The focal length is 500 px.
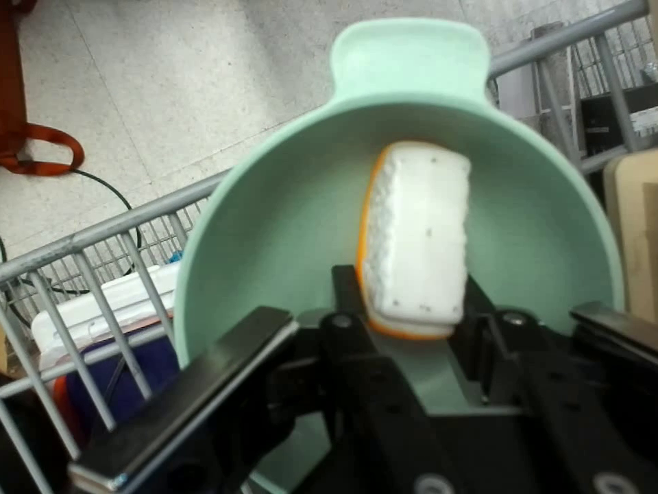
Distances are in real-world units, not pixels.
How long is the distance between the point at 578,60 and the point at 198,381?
2.650 ft

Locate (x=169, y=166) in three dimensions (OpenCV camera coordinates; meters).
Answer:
(-0.281, -0.142, 0.877)

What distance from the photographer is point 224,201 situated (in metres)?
0.134

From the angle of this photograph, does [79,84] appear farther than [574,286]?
Yes

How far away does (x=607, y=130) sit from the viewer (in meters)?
0.652

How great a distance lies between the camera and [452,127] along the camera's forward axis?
145 mm

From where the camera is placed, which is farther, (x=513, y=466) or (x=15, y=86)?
(x=15, y=86)

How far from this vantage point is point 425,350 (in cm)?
16.3

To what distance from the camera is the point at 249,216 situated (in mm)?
149

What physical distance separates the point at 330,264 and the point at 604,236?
0.081 meters

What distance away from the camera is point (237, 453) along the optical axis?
9.3 cm

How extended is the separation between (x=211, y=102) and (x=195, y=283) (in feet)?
2.572

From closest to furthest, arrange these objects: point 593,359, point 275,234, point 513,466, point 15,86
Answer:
1. point 513,466
2. point 593,359
3. point 275,234
4. point 15,86

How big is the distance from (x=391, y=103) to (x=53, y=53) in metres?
0.909

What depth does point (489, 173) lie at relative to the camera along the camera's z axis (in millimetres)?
156

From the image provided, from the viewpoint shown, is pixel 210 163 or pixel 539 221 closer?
pixel 539 221

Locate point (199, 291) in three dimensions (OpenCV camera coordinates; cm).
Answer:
(-3.6, 1.3, 14.0)

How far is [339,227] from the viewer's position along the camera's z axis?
0.549ft

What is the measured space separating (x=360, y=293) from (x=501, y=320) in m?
0.042

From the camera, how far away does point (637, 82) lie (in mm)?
759

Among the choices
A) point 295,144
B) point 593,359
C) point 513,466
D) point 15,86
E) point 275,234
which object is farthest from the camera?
point 15,86

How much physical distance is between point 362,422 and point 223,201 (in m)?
0.070

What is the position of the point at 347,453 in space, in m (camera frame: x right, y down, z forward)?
(0.003, 0.036, 0.089)
